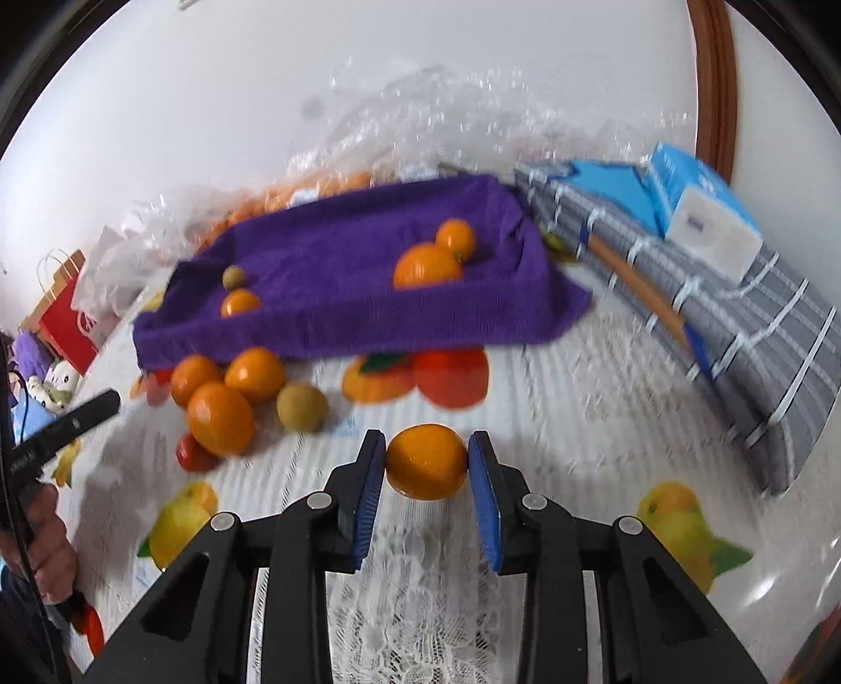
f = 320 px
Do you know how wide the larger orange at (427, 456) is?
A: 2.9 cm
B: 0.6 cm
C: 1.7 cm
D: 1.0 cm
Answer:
A
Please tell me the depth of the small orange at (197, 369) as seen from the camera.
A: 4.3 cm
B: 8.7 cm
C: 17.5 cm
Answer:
C
